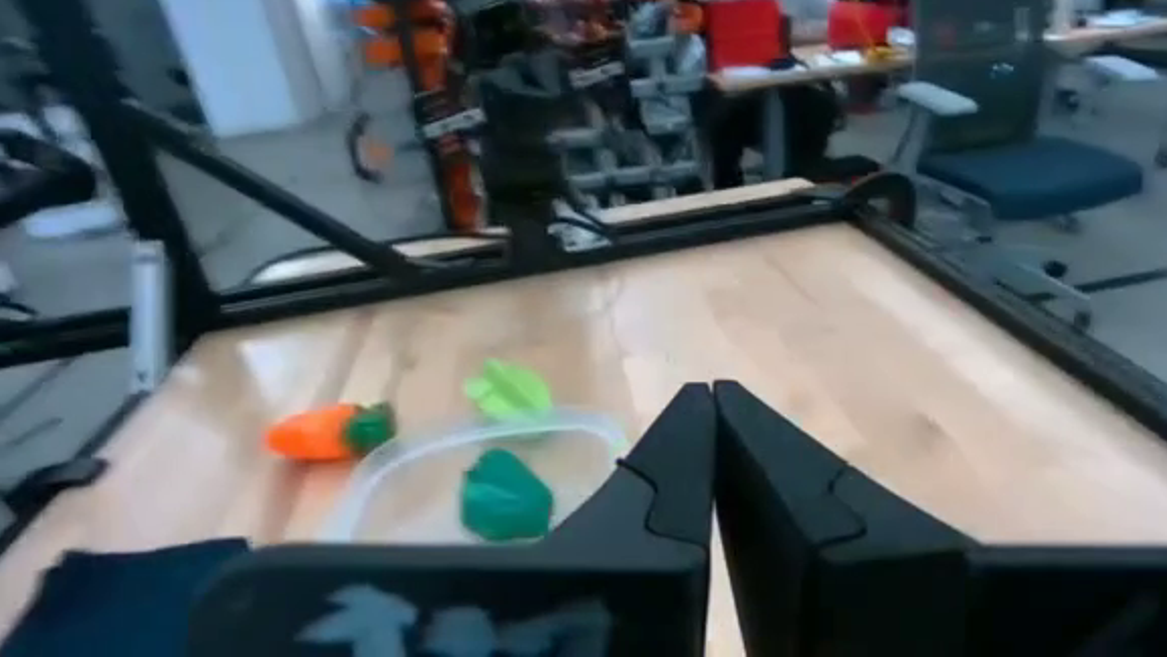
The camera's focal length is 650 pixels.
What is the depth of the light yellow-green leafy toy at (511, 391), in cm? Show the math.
Actual size ≈ 6.3 cm
Edges: (466, 391), (549, 391)
Size in pixels = 549 - 466 = 83 px
Depth = focal length × actual size / size in pixels = 650 × 6.3 / 83 = 49.3 cm
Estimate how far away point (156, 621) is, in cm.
35.0
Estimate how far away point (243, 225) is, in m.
3.088
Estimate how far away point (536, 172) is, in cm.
70.4
